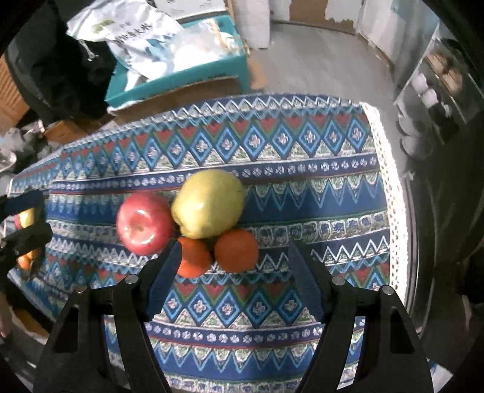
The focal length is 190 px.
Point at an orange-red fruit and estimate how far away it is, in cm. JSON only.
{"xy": [236, 251], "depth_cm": 17.1}
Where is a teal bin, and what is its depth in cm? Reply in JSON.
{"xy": [232, 66], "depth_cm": 32.4}
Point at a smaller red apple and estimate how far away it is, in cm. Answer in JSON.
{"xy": [145, 224], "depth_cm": 17.4}
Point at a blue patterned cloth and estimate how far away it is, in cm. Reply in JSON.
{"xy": [303, 156], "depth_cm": 22.1}
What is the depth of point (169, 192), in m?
0.236
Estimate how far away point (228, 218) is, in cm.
17.2
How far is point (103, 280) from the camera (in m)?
0.211
